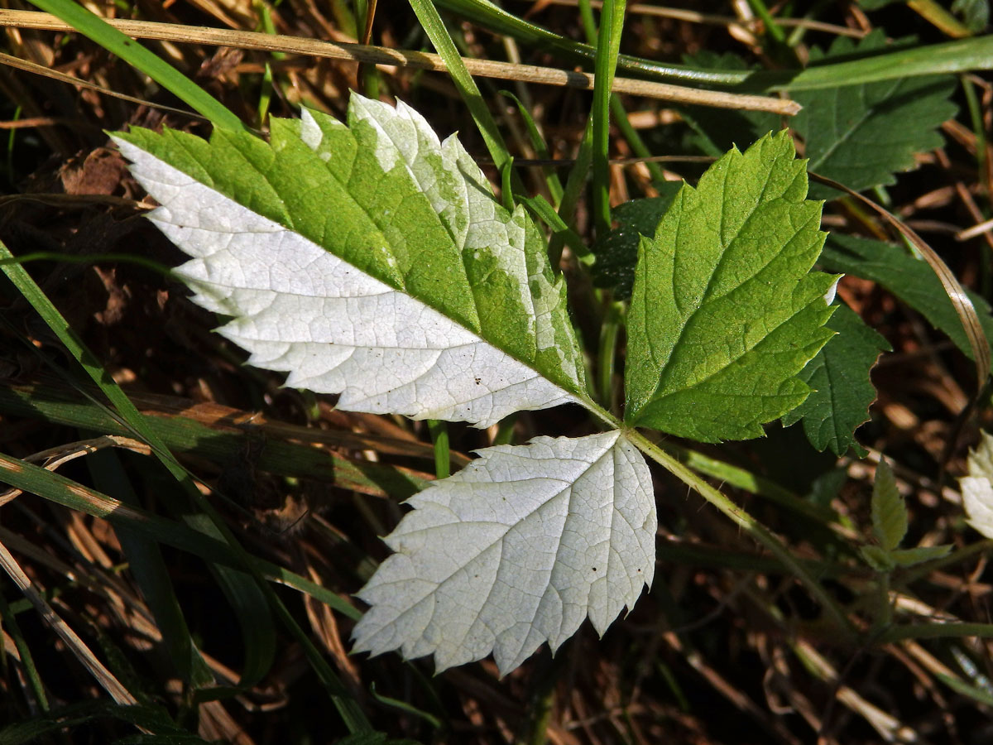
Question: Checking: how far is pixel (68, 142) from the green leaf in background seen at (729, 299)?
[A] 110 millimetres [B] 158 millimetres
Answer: A

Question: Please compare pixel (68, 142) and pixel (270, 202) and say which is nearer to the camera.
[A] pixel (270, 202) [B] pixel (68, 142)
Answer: A

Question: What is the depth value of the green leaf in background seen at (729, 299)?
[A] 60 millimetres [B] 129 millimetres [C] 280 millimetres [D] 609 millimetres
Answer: B

